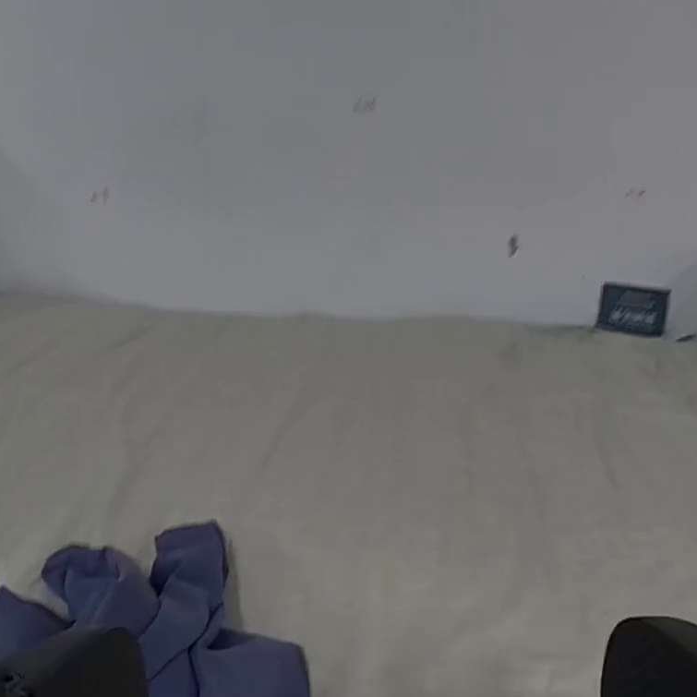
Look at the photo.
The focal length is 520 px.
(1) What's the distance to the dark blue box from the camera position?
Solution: Somewhere near 113.1cm.
